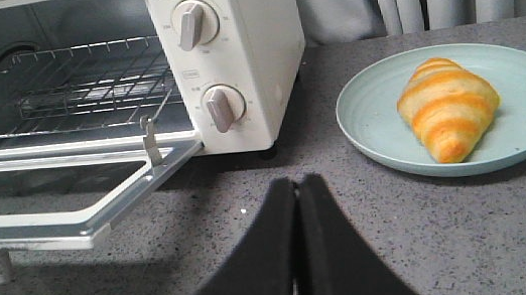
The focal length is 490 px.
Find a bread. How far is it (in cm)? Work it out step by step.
Location: (447, 103)
Endpoints: (407, 84), (482, 134)
Size in pixels = sqrt((482 - 407)^2 + (134 - 84)^2) = 90 px
Physical size: about 7.8 cm
Distance = focal length * physical size / size in pixels = 490 * 7.8 / 90 = 42.5 cm
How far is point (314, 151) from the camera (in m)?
0.45
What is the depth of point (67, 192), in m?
0.48
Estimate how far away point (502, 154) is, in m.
0.39
